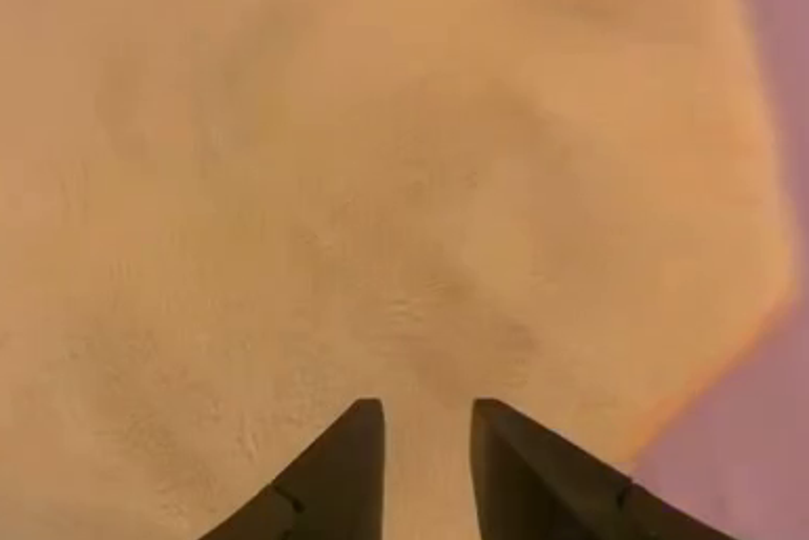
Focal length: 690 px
> Does the ray from the fingers go within 0.02 m of the towel at [230, 177]? Reply YES or NO.
NO
> How far forward until the jaws are level with the towel at [230, 177]? No need to be exact.
About 0.09 m along the axis.
